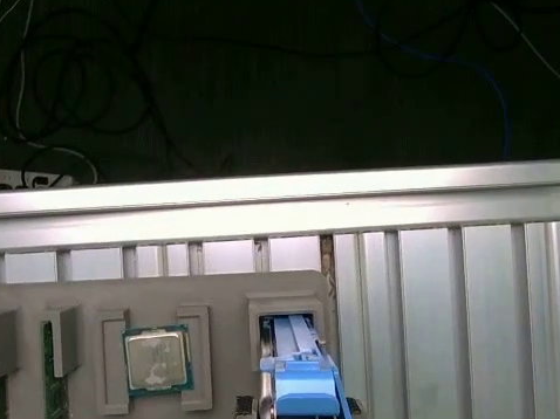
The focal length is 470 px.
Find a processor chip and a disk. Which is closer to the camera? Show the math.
Processor chip: pixel (155, 359), depth ≈ 26.1 cm
Disk: pixel (300, 385), depth ≈ 13.6 cm
Compare the depths: 13.6 < 26.1
Answer: disk
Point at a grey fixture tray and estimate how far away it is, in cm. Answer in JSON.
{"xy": [211, 295], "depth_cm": 27.4}
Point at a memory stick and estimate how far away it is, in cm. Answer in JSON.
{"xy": [55, 418], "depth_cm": 25.6}
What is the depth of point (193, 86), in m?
1.111
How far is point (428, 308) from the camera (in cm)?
28.6
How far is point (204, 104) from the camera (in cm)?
111.2
